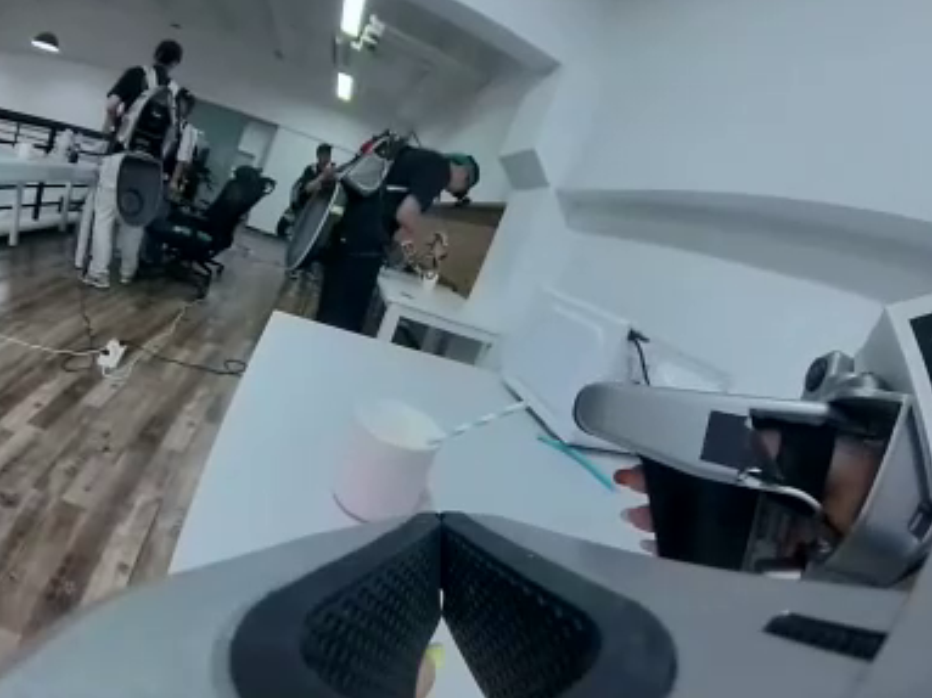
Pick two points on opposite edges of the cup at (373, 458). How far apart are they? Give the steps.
Real size ≈ 7.8 cm
Edges: (342, 448), (427, 477)
Size in the image = √((427 - 342)² + (477 - 448)²) = 90 px
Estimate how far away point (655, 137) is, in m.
1.18
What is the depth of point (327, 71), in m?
4.43
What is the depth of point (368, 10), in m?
2.74
